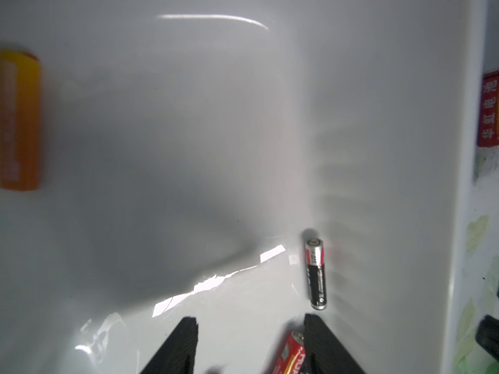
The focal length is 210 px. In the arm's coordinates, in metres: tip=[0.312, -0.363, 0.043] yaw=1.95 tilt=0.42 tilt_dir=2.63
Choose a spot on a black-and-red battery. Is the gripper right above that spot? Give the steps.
Black-and-red battery: at (316, 271)
Going straight down, the gripper lands at: (237, 287)
Error right in the picture ≈ 0.048 m
Error up in the picture ≈ 0.002 m
Picture right, in the arm's axes = (cos(yaw), sin(yaw)) = (cos(1.95), sin(1.95)) = (-0.370, 0.929)
Picture up, in the arm's axes = (-sin(yaw), cos(yaw)) = (-0.929, -0.370)
Move = error right × picture right + error up × picture up = 0.048 × (-0.370, 0.929) + 0.002 × (-0.929, -0.370) = (-0.020, 0.044) m
New position = tip + move = (0.312, -0.363) + (-0.020, 0.044) = (0.292, -0.319) m
Length of the move = √((-0.020)² + 0.044²) = 0.048 m
Lined up (within 0.02 m)? 0.048 ≥ 0.02, so no
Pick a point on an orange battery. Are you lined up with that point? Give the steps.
Orange battery: at (18, 119)
Going straight down, the gripper lands at: (237, 287)
Error right in the picture ≈ -0.078 m
Error up in the picture ≈ 0.080 m
Picture right, in the arm's axes = (cos(yaw), sin(yaw)) = (cos(1.95), sin(1.95)) = (-0.370, 0.929)
Picture up, in the arm's axes = (-sin(yaw), cos(yaw)) = (-0.929, -0.370)
Move = error right × picture right + error up × picture up = -0.078 × (-0.370, 0.929) + 0.080 × (-0.929, -0.370) = (-0.045, -0.102) m
New position = tip + move = (0.312, -0.363) + (-0.045, -0.102) = (0.267, -0.465) m
Length of the move = √((-0.045)² + (-0.102)²) = 0.111 m
Lined up (within 0.02 m)? 0.111 ≥ 0.02, so no
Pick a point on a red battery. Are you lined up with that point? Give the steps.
Red battery: at (291, 352)
Going straight down, the gripper lands at: (237, 287)
Error right in the picture ≈ 0.034 m
Error up in the picture ≈ -0.048 m
Picture right, in the arm's axes = (cos(yaw), sin(yaw)) = (cos(1.95), sin(1.95)) = (-0.370, 0.929)
Picture up, in the arm's axes = (-sin(yaw), cos(yaw)) = (-0.929, -0.370)
Move = error right × picture right + error up × picture up = 0.034 × (-0.370, 0.929) + (-0.048) × (-0.929, -0.370) = (0.032, 0.049) m
New position = tip + move = (0.312, -0.363) + (0.032, 0.049) = (0.344, -0.314) m
Length of the move = √(0.032² + 0.049²) = 0.059 m
Lined up (within 0.02 m)? 0.059 ≥ 0.02, so no
